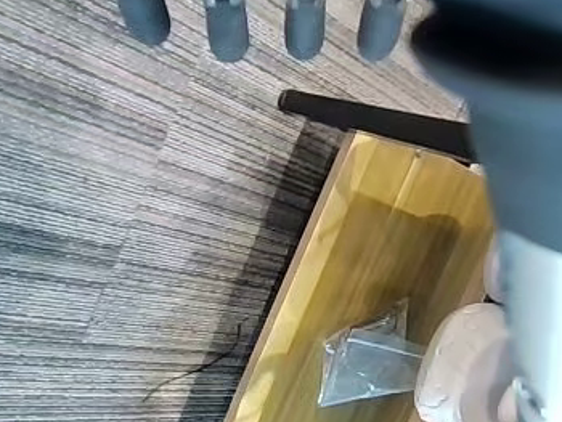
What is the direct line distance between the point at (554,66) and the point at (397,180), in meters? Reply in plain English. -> The real-world distance between the point at (554,66) and the point at (397,180) is approximately 0.459 metres.
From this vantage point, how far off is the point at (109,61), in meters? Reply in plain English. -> The distance from the camera to the point at (109,61) is 0.452 metres.
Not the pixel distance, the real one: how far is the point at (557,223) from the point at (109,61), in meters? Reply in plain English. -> The vector from the point at (557,223) to the point at (109,61) has a length of 0.442 metres.
